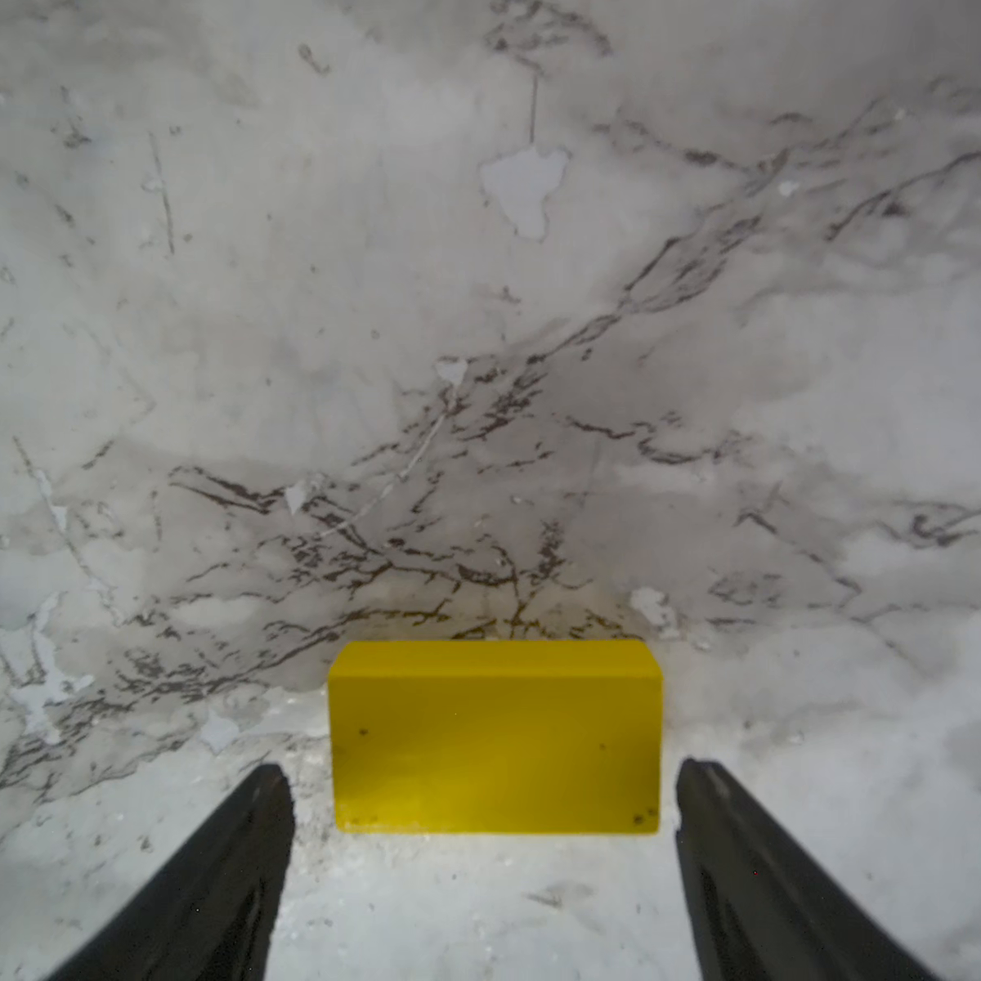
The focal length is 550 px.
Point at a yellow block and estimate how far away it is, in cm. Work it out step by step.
Location: (481, 733)
Edge pixels: (331, 736), (660, 736)
Apparent size = 660 - 331 = 329 px
Real size ~ 5.6 cm
Depth = focal length * real size / apparent size = 550 * 5.6 / 329 = 9.4 cm
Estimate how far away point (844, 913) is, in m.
0.064
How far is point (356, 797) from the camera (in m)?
0.096
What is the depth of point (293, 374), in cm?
10.8
